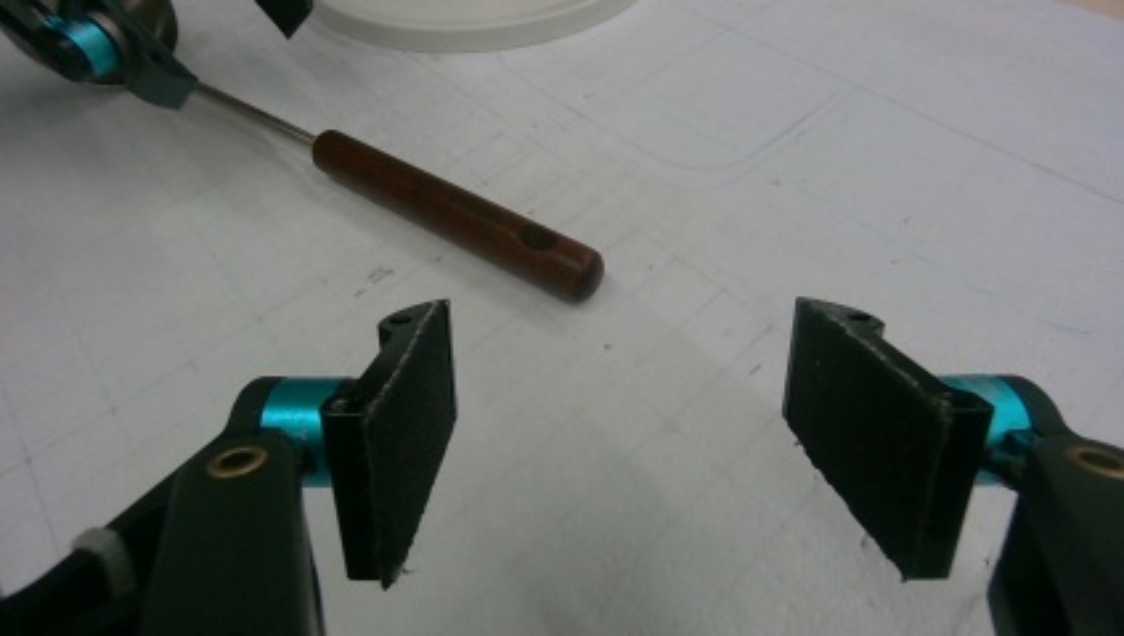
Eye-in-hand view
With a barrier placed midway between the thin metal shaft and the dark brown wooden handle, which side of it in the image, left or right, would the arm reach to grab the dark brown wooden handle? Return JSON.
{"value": "right"}
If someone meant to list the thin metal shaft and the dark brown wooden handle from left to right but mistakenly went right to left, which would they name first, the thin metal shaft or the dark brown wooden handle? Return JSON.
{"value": "the dark brown wooden handle"}
